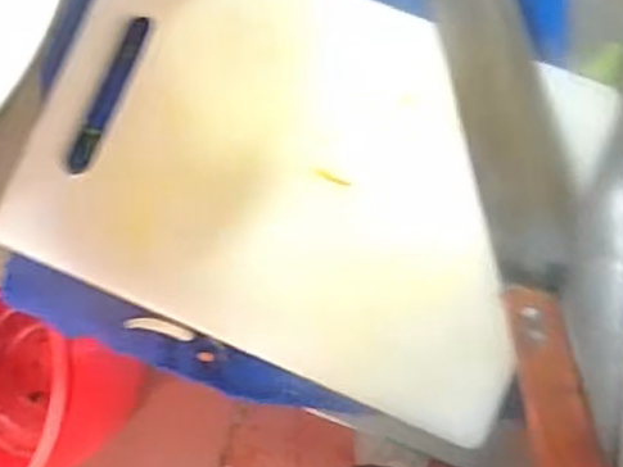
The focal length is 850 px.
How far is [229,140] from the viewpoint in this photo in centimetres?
49.8

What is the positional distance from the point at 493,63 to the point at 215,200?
6.96 inches

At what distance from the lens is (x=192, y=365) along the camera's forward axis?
492mm

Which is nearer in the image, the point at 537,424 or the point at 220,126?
the point at 537,424

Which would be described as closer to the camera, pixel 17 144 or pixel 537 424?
pixel 537 424

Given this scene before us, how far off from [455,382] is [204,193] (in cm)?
18.0

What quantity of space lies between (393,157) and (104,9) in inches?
7.85

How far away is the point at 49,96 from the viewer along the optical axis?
51.8 cm

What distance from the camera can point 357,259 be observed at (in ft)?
1.580

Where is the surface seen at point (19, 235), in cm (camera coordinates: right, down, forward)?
(-17.1, 0.1, 49.9)

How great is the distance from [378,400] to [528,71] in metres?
0.203

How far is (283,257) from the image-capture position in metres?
0.486

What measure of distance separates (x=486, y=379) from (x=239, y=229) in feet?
0.533

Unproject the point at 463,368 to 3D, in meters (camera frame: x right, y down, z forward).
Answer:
(0.084, 0.075, 0.464)

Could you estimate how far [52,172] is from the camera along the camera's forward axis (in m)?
0.510

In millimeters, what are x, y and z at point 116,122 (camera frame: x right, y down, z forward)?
(-117, -67, 511)

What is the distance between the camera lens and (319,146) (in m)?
0.485

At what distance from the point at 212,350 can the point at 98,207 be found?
110 millimetres

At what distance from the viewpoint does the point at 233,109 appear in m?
0.500

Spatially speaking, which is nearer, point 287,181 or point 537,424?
point 537,424

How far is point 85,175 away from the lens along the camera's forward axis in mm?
509
